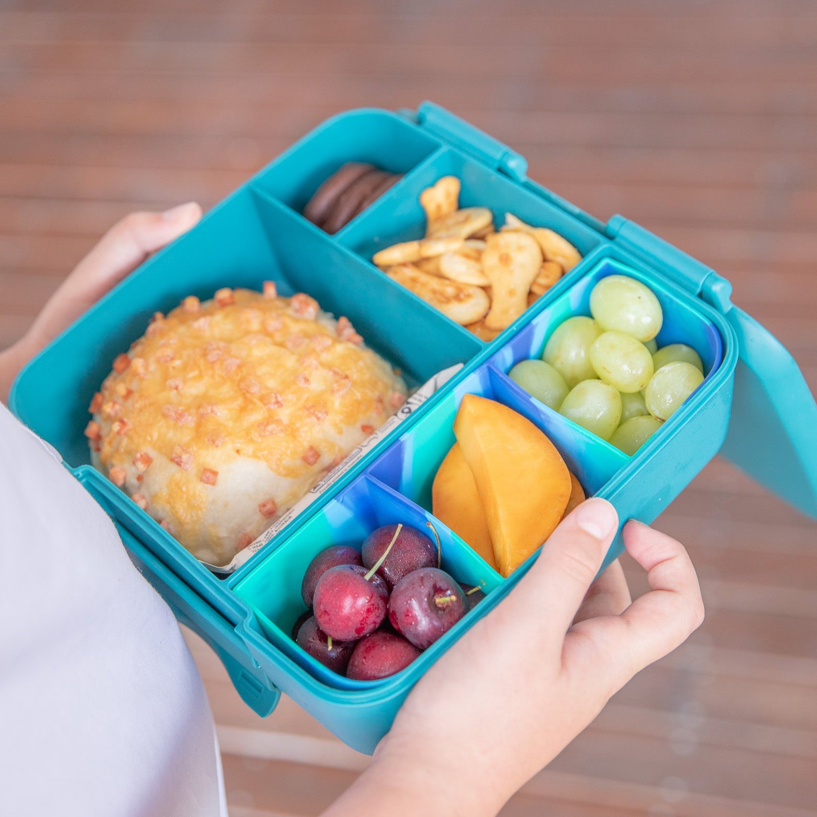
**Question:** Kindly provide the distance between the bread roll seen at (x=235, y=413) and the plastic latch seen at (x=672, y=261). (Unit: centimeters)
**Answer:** 15.9 cm

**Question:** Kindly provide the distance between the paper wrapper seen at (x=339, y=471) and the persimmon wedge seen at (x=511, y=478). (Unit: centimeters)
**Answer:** 6.0 cm

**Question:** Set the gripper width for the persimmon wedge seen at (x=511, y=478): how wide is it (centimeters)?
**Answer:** 2.9 cm

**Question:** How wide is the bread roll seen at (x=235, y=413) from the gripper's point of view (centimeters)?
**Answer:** 10.2 cm

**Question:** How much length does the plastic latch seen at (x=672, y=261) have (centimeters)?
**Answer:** 5.0 cm

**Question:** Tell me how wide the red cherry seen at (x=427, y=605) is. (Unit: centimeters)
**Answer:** 2.2 cm

